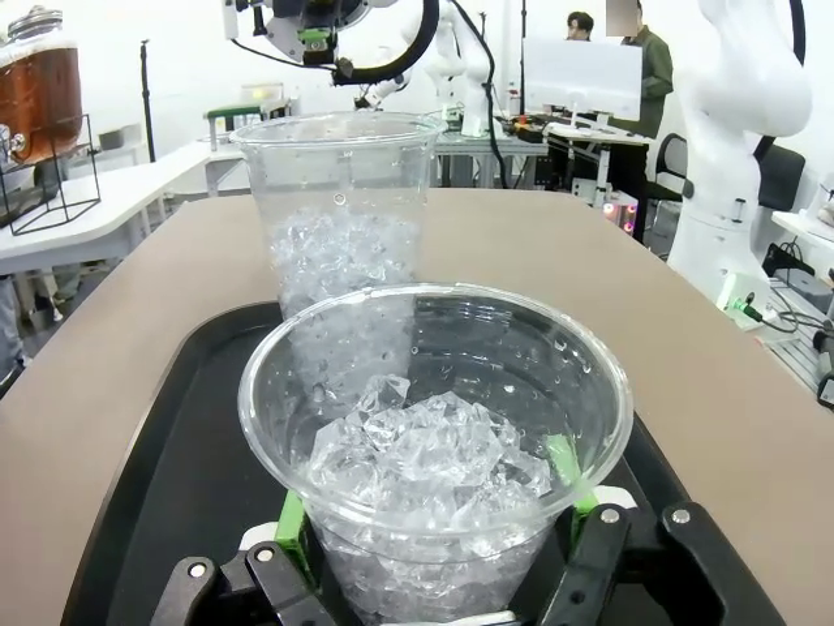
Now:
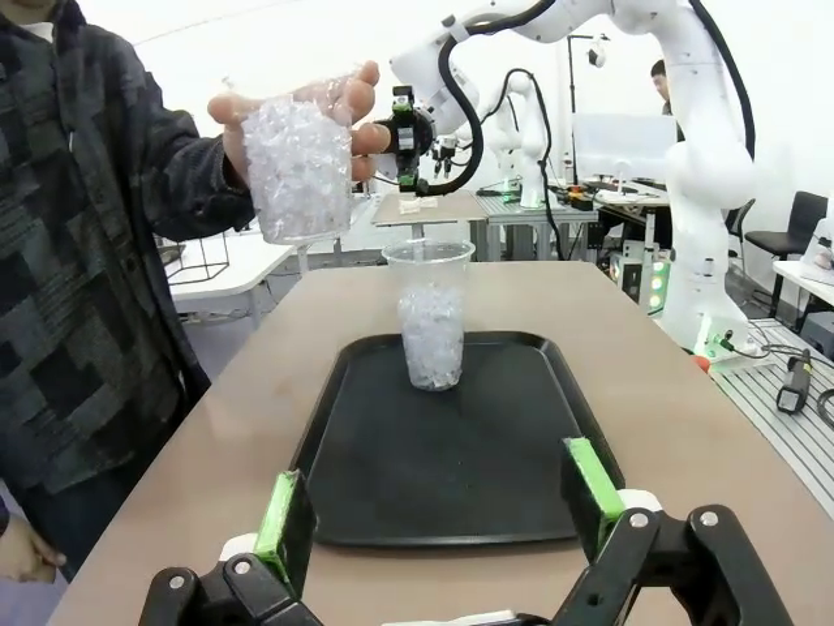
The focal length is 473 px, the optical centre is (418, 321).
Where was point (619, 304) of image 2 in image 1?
[629, 251]
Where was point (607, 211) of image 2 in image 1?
[556, 146]
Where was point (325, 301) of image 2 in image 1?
[194, 246]
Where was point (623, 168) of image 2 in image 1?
[578, 99]
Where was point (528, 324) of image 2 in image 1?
[508, 281]
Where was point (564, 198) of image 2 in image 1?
[510, 129]
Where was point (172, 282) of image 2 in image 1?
[25, 230]
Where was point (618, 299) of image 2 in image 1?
[625, 244]
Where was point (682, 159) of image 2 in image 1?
[710, 66]
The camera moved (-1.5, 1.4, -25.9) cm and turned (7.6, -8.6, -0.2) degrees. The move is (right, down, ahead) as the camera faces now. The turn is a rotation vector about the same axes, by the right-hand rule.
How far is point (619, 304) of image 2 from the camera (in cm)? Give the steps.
In image 1: (629, 251)
Lens distortion: too large to triangulate
Depth by eye ≈ 69.7 cm
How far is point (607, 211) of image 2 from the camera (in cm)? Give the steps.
In image 1: (556, 146)
Lens distortion: too large to triangulate
Depth by eye ≈ 224.3 cm
